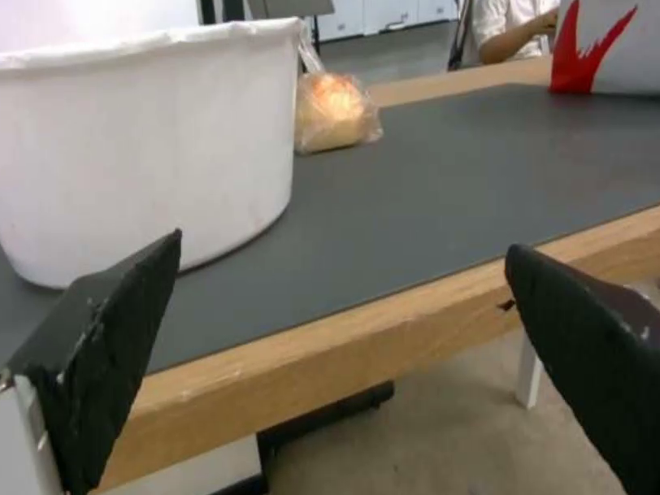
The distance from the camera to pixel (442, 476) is 43 inches.
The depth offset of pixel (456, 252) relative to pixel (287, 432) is -39 inches.
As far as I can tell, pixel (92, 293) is 4 inches from the camera.
